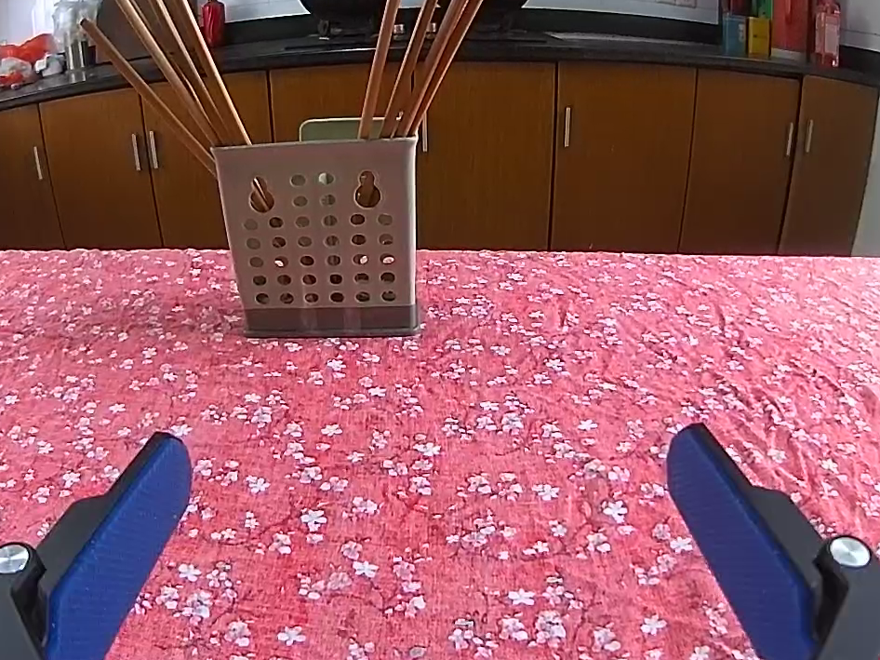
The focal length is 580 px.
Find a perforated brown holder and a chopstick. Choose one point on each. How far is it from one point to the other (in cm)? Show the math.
Perforated brown holder: pixel (326, 262), depth ~ 39.3 cm
Chopstick: pixel (397, 102), depth ~ 34.2 cm
Offset across the image ~ 11.0 cm
Depth offset = 39.3 - 34.2 = 5.1 cm
Distance = sqrt(offset across the image**2 + depth offset**2) = sqrt(11.0**2 + 5.1**2) = 12.1 cm
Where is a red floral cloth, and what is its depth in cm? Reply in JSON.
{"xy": [433, 624], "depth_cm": 20.7}
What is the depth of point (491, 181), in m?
1.582
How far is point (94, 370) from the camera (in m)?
0.368
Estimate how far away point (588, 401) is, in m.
0.345
